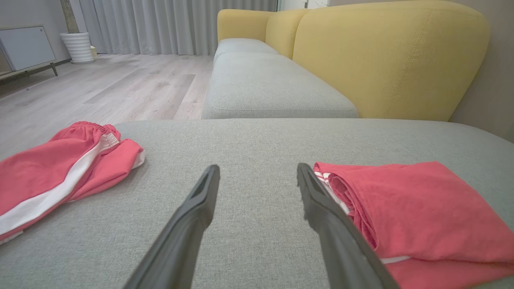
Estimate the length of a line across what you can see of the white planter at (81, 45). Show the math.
Actual span ≈ 28.9 cm
Edges: (67, 49), (90, 44)
Span in pixels = √((90 − 67)² + (49 − 44)²) = 24 px
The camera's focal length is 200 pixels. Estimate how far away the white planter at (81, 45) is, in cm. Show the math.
Distance = focal length × actual span ÷ span in pixels = 200 × 28.9 ÷ 24 = 240.8 cm
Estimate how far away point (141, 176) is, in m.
0.29
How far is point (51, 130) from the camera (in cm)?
109.2
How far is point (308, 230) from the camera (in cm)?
22.7
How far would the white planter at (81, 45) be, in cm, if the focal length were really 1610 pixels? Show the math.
Distance = focal length × actual span ÷ span in pixels = 1610 × 28.9 ÷ 24 = 1938.7 cm
